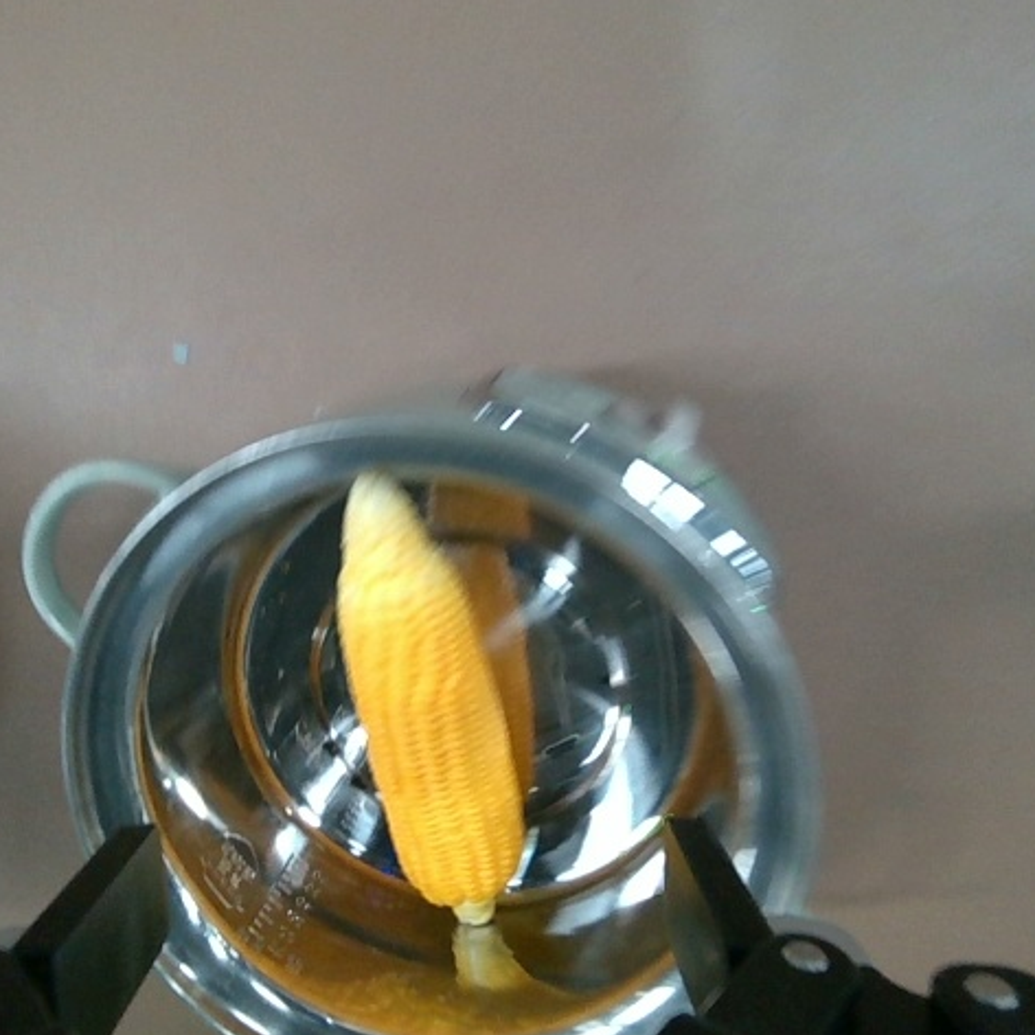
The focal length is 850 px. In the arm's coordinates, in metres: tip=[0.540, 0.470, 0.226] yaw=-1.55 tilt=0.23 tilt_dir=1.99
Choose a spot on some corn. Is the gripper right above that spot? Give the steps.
Corn: pixel (413, 654)
Going straight down, the gripper lands at: (534, 592)
Gap right in the picture ~ -0.029 m
Gap up in the picture ~ -0.002 m
Picture right, in the arm's axes = (cos(yaw), sin(yaw)) = (cos(-1.55), sin(-1.55)) = (0.021, -1.000)
Picture up, in the arm's axes = (-sin(yaw), cos(yaw)) = (1.000, 0.021)
Move = gap right * picture right + gap up * picture up = -0.029 * (0.021, -1.000) + (-0.002) * (1.000, 0.021) = (-0.003, 0.029) m
Target = tip + move = (0.540, 0.470) + (-0.003, 0.029) = (0.537, 0.499) m
Distance to move = sqrt((-0.003)**2 + 0.029**2) = 0.029 m
Lined up (within 0.02 m)? 0.029 >= 0.02, so no
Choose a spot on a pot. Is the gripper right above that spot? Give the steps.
Pot: pixel (213, 731)
Going straight down, the gripper lands at: (534, 592)
Gap right in the picture ~ -0.117 m
Gap up in the picture ~ -0.049 m
Picture right, in the arm's axes = (cos(yaw), sin(yaw)) = (cos(-1.55), sin(-1.55)) = (0.021, -1.000)
Picture up, in the arm's axes = (-sin(yaw), cos(yaw)) = (1.000, 0.021)
Move = gap right * picture right + gap up * picture up = -0.117 * (0.021, -1.000) + (-0.049) * (1.000, 0.021) = (-0.051, 0.116) m
Target = tip + move = (0.540, 0.470) + (-0.051, 0.116) = (0.489, 0.586) m
Distance to move = sqrt((-0.051)**2 + 0.116**2) = 0.127 m
Lined up (within 0.02 m)? 0.127 >= 0.02, so no
